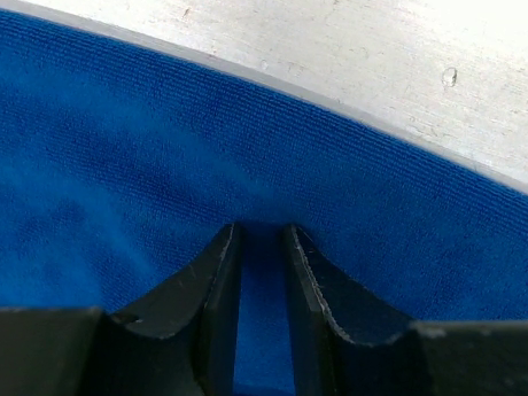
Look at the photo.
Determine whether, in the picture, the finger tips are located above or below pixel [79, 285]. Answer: above
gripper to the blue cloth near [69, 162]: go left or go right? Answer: left
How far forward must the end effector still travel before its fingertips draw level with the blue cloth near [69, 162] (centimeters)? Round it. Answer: about 2 cm
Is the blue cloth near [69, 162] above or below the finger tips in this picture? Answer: above
